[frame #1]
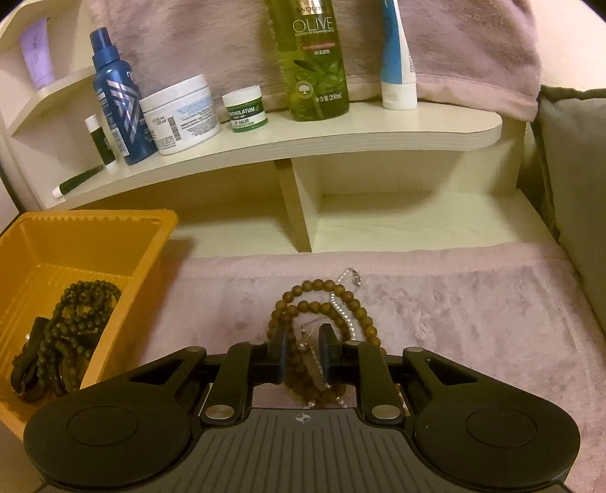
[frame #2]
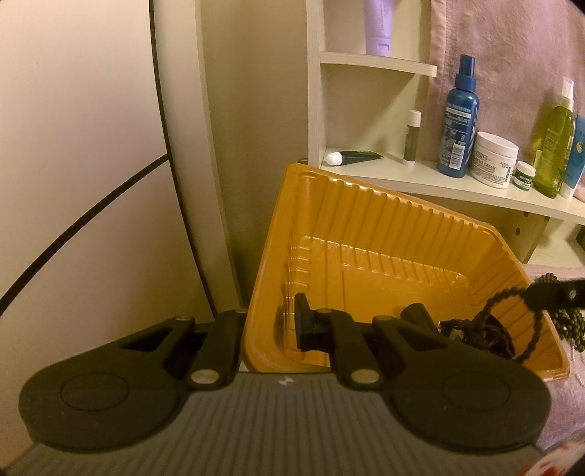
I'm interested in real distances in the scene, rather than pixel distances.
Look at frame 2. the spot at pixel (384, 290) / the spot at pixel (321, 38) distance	25.4 cm
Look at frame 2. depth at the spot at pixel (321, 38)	22.1 cm
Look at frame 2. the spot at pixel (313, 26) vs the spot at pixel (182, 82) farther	the spot at pixel (182, 82)
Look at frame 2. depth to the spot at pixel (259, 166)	39.7 cm
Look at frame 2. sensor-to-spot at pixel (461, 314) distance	22.5 cm
